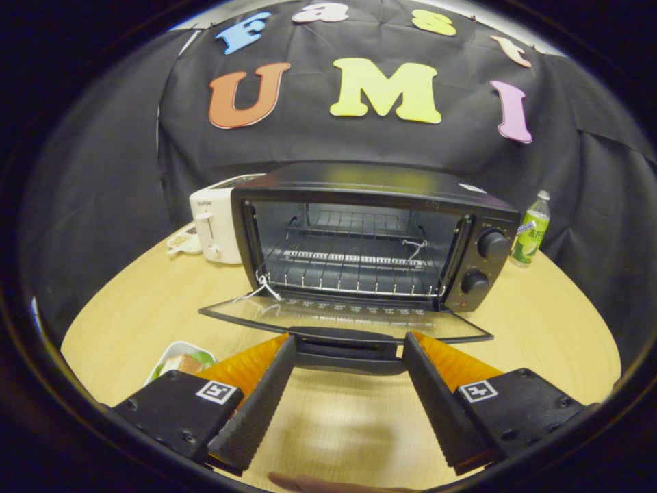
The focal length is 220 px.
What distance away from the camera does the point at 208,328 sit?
263 mm

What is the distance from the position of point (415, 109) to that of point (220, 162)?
0.671 meters

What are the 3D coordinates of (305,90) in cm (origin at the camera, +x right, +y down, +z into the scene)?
(-9.3, -57.4, 53.0)

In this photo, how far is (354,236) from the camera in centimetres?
44.5

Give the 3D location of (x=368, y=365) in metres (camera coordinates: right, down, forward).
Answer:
(0.025, 0.092, 0.127)

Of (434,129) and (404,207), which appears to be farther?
(434,129)

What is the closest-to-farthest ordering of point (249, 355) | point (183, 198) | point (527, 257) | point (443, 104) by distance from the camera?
1. point (249, 355)
2. point (527, 257)
3. point (443, 104)
4. point (183, 198)

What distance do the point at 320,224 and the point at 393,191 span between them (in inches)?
11.63

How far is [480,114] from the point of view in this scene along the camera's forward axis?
1.526 feet

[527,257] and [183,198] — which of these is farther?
[183,198]

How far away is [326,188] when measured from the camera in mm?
208

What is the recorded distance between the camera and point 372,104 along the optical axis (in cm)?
53.0

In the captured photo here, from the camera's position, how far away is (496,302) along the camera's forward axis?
27.8cm

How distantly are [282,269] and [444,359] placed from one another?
289 millimetres

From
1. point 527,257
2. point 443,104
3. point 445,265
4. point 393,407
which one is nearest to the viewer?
point 393,407

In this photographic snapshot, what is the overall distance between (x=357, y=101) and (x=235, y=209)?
57.9 cm

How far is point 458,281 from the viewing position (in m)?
0.232

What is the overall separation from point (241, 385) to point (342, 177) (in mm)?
256

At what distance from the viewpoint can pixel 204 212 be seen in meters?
0.344

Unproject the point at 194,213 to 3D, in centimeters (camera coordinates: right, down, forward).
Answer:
(-25.2, -7.1, 35.0)

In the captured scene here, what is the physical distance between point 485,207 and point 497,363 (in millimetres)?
229

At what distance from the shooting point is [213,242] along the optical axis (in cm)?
38.0

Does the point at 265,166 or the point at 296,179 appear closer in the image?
the point at 296,179
